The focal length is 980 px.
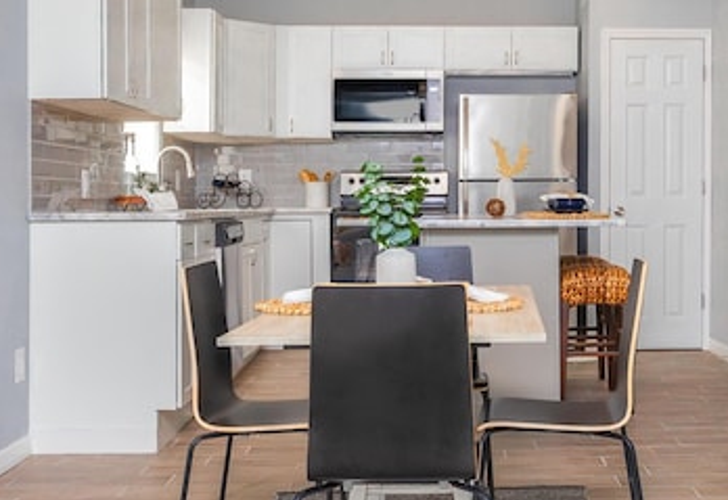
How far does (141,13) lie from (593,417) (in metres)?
2.78

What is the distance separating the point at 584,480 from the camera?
3.43m

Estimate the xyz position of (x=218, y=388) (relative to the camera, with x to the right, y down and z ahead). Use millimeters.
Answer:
(-396, 376, 2720)

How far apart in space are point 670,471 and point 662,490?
9.5 inches

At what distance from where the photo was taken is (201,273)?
2672 mm

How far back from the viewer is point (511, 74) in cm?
631

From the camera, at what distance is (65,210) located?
4.26 m

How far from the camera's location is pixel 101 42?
12.6 feet

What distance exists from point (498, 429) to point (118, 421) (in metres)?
1.93

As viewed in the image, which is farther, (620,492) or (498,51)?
(498,51)

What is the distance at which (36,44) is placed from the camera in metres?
3.85

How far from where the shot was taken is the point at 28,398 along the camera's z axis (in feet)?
12.8

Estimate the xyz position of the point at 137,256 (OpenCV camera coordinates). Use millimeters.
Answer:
(-888, 22, 3883)

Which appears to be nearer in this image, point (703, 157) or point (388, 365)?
point (388, 365)

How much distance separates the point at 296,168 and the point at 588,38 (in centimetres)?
211

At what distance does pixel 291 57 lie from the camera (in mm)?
6343

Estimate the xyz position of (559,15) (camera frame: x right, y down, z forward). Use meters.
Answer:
(1.32, -1.58, 6.51)

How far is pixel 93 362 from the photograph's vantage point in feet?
12.8

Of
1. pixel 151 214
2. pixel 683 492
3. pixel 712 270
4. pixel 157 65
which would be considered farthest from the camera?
pixel 712 270

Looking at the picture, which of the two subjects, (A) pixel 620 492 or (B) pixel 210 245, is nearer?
(A) pixel 620 492

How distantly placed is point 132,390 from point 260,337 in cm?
178

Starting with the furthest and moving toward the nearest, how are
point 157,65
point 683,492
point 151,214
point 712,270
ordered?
1. point 712,270
2. point 157,65
3. point 151,214
4. point 683,492

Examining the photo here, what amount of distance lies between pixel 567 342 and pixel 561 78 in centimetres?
213
